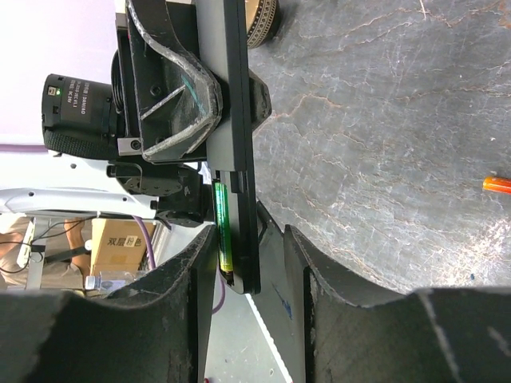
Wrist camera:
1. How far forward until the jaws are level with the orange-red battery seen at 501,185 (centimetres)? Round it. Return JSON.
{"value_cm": 6}
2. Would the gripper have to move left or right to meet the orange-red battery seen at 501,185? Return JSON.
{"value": "right"}
